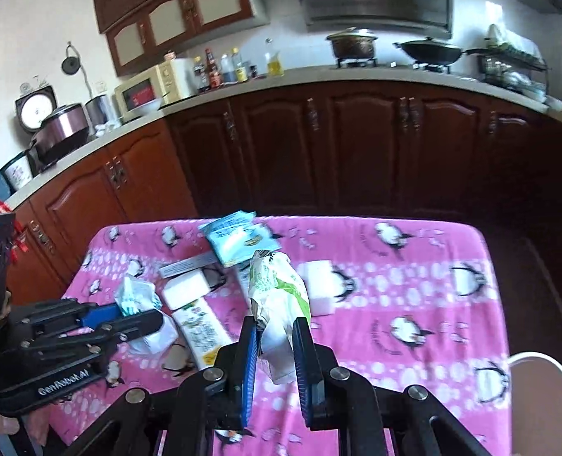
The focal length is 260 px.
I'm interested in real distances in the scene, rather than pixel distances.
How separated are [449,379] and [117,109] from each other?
2.046 metres

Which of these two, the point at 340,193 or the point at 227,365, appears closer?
the point at 227,365

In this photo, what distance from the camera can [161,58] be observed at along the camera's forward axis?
4.415 ft

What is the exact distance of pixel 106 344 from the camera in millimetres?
108

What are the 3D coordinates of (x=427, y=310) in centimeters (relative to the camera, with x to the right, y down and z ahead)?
(18.5, 9.6, 26.8)

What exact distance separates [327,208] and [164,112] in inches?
40.09

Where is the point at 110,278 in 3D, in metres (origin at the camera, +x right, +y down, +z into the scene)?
(-0.357, 0.096, 0.443)

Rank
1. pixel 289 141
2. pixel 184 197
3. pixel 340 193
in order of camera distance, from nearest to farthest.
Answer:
pixel 289 141 → pixel 340 193 → pixel 184 197

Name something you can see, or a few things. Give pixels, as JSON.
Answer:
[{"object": "white round bin", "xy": [540, 406]}, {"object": "green band", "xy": [275, 290]}]

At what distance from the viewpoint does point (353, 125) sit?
3.371ft

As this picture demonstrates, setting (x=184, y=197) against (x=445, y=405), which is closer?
(x=445, y=405)

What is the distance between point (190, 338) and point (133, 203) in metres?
1.005

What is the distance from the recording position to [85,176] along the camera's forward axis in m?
0.783

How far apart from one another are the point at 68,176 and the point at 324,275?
0.981 metres

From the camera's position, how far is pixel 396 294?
299 mm

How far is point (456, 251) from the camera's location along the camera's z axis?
0.302 metres

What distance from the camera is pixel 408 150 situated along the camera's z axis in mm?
1015

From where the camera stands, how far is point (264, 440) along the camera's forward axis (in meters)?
0.183
